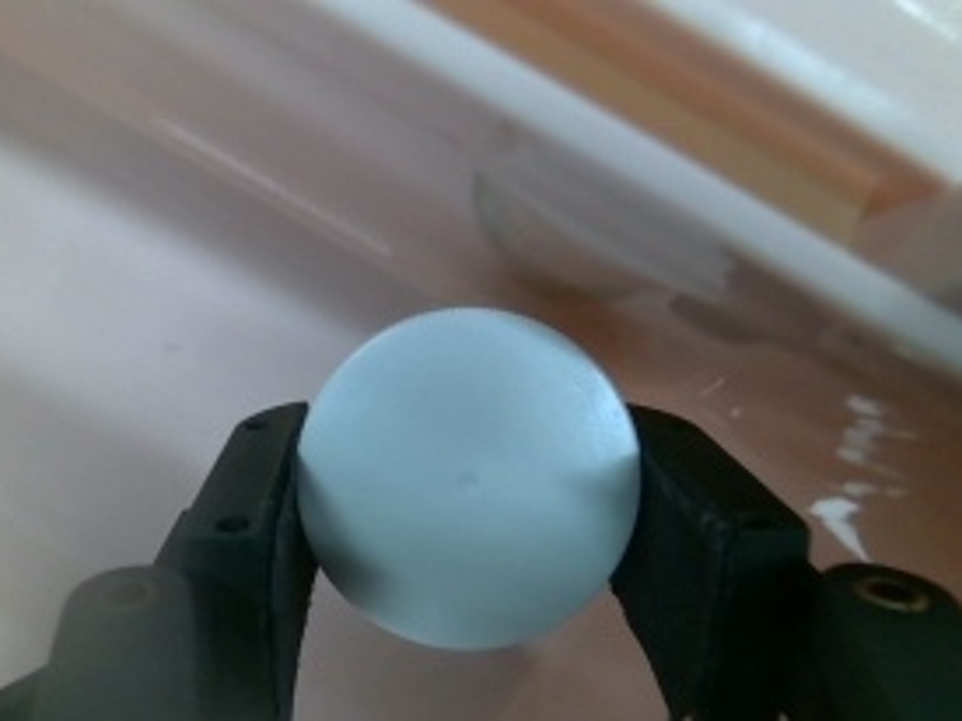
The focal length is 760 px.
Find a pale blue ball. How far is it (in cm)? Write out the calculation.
Position in the image: (463, 477)
Opposite edges: (468, 309), (468, 649)
Size in pixels = 649 − 309 = 340 px
Physical size ≈ 3.8 cm
Depth = focal length × physical size / size in pixels = 760 × 3.8 / 340 = 8.5 cm
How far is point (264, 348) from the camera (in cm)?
17.5
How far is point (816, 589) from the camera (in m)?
0.068
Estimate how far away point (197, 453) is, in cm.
17.8
